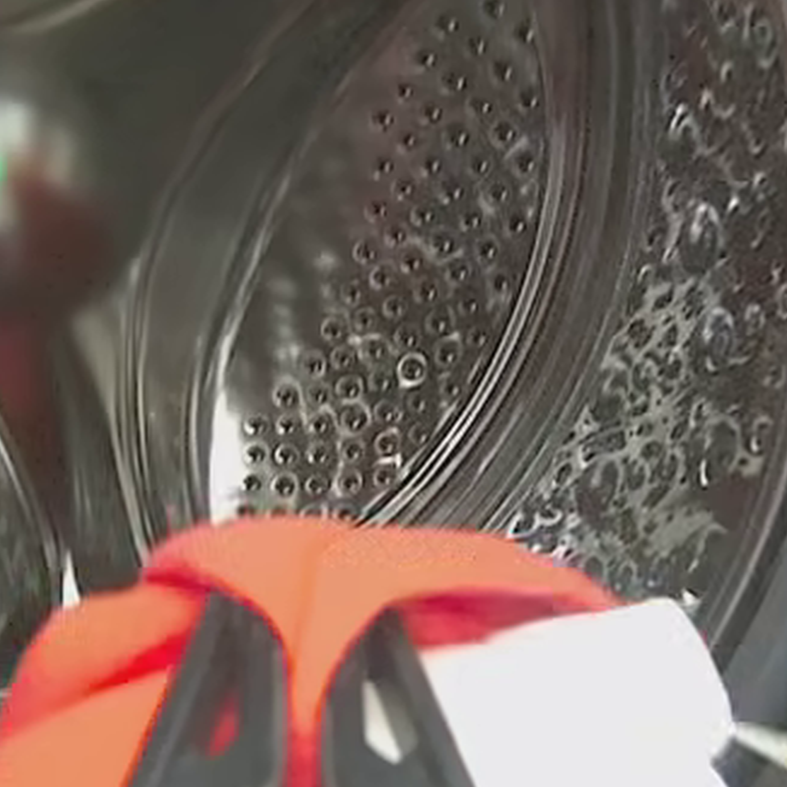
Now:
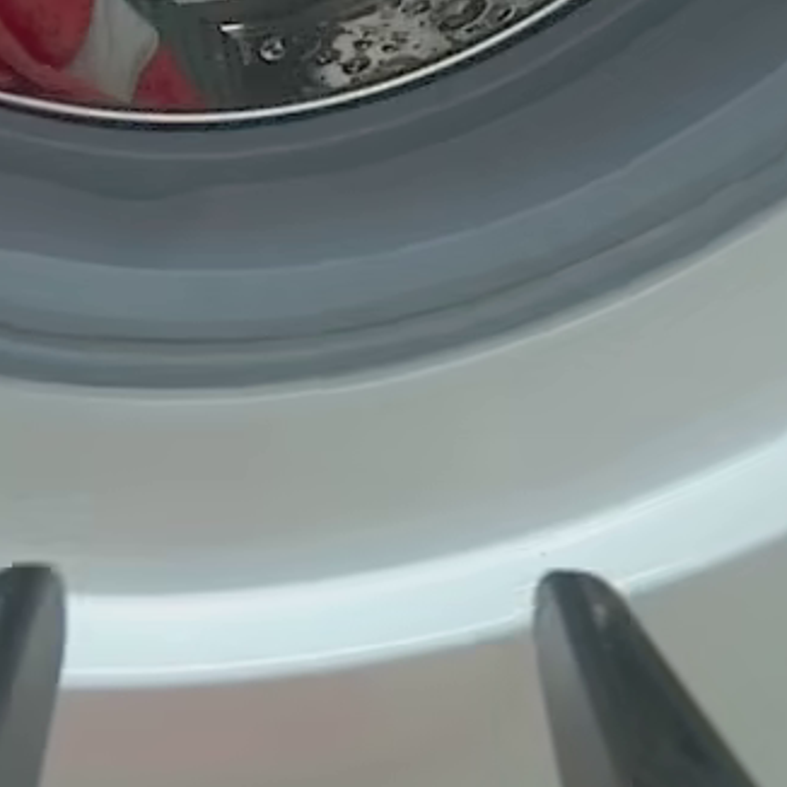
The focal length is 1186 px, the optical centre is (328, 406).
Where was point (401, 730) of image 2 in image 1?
out of view
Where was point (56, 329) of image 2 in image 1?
out of view
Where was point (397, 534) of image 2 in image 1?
out of view
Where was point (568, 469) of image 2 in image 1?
out of view
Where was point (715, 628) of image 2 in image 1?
out of view
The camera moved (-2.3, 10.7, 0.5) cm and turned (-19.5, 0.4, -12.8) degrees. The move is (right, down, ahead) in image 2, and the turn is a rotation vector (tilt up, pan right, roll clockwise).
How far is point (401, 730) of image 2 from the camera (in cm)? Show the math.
In image 1: out of view, so can't triangulate
Depth ≈ 29.7 cm
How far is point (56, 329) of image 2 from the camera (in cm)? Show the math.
In image 1: out of view, so can't triangulate
Depth ≈ 21.6 cm
